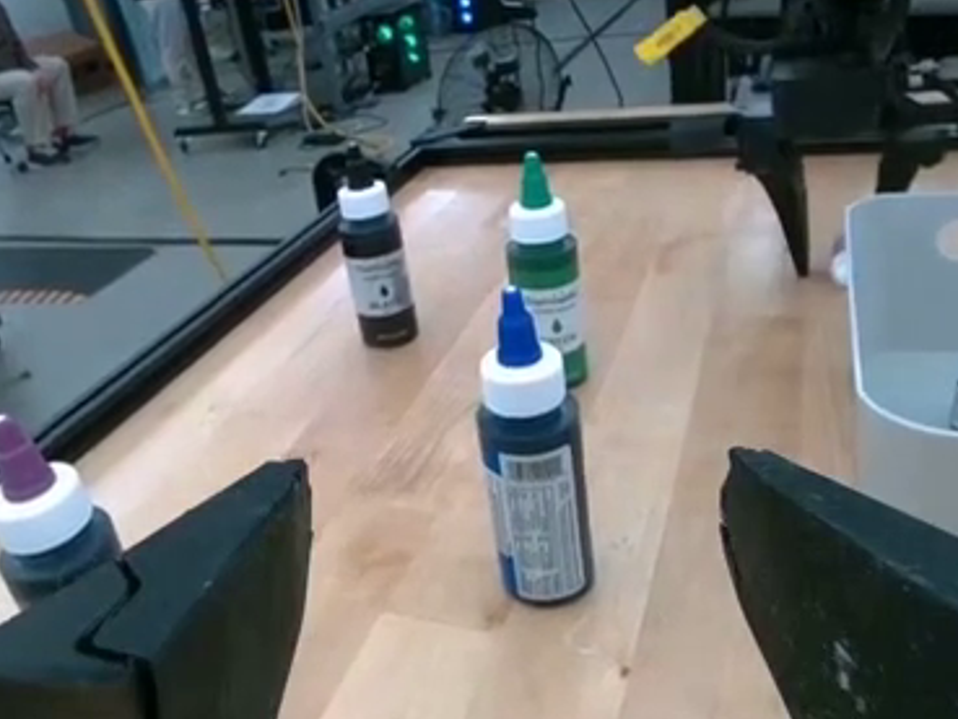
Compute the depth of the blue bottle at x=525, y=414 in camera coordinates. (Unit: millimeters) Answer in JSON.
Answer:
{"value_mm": 271}
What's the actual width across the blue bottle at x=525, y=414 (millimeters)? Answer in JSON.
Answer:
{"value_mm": 34}
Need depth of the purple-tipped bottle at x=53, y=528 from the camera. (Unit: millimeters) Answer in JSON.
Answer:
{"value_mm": 249}
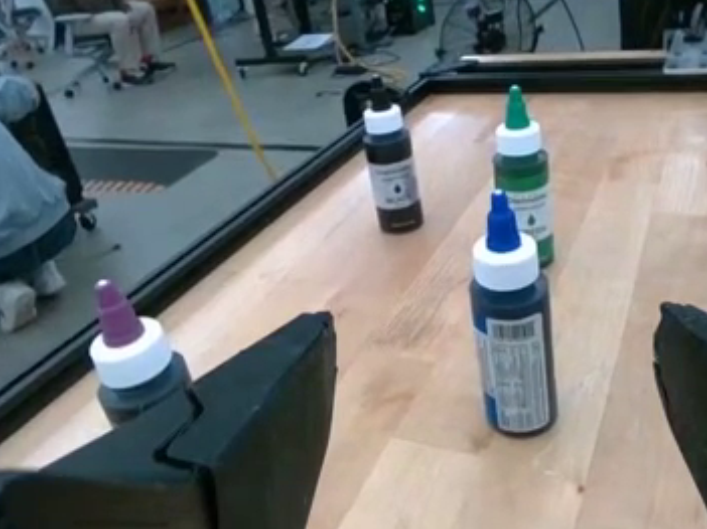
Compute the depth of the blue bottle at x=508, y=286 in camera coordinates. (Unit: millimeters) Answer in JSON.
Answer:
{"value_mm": 272}
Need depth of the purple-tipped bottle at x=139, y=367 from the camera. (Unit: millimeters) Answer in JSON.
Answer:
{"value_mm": 250}
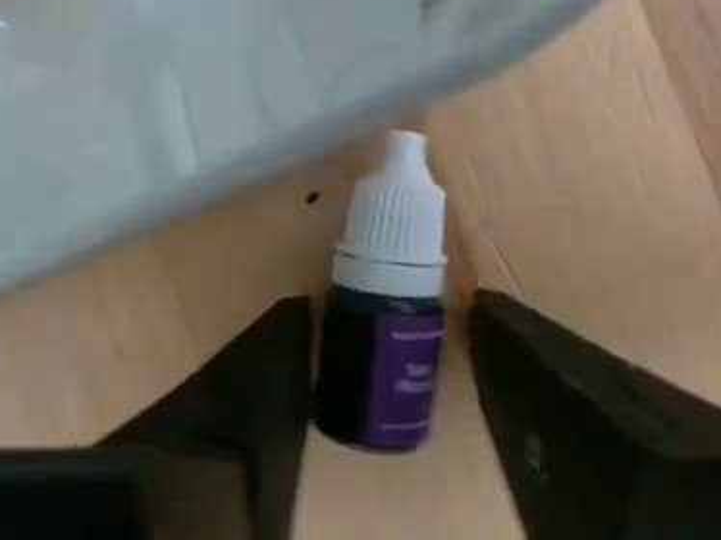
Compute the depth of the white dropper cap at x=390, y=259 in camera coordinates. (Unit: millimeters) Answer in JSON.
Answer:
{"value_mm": 97}
